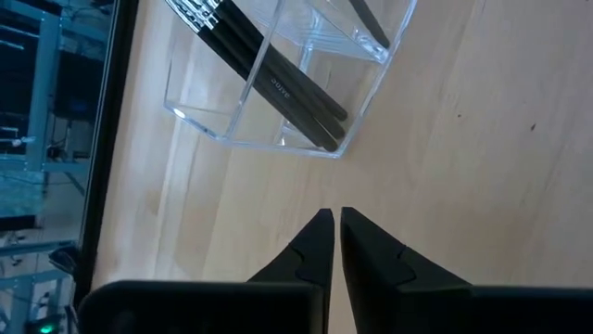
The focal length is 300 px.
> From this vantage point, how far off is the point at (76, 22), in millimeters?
2756 millimetres
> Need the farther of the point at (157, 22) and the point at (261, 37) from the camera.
the point at (157, 22)
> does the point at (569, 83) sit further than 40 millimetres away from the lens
yes
